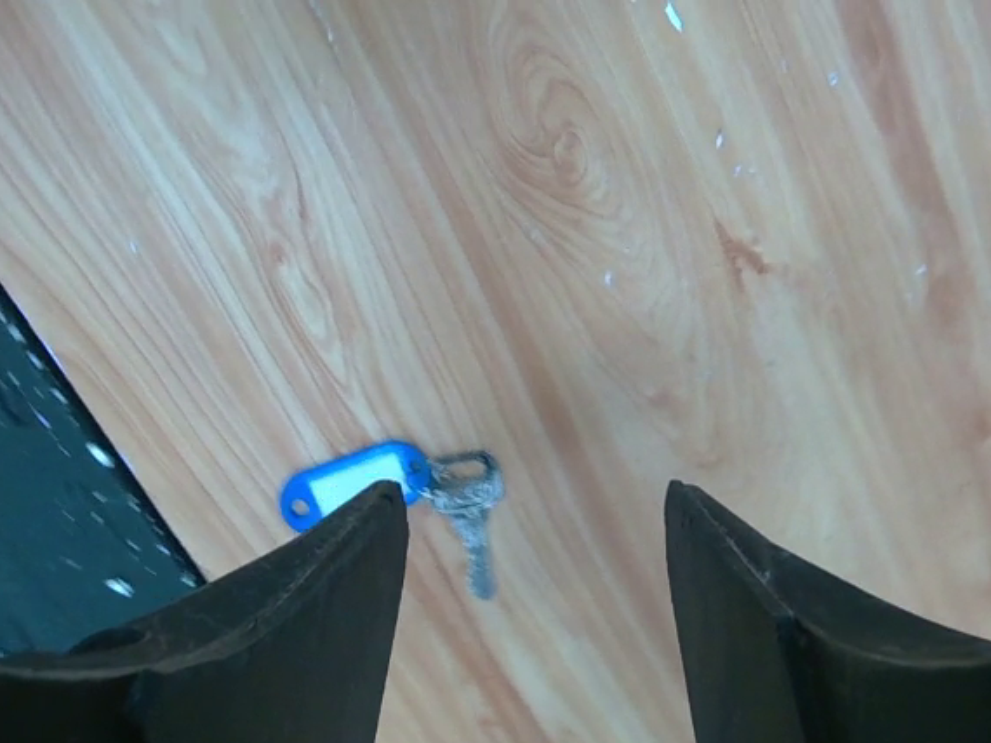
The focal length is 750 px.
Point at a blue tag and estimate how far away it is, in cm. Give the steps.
Position in the image: (322, 486)
Edges: (279, 503), (426, 465)
Size in the image = sqrt((426 - 279)^2 + (503 - 465)^2) = 152 px
Real size: about 4.8 cm
Depth = focal length * real size / size in the image = 750 * 4.8 / 152 = 23.7 cm
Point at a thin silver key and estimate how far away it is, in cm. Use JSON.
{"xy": [466, 486], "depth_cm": 24.4}
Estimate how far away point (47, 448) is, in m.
0.23
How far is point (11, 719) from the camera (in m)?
0.04
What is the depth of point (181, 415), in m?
0.23
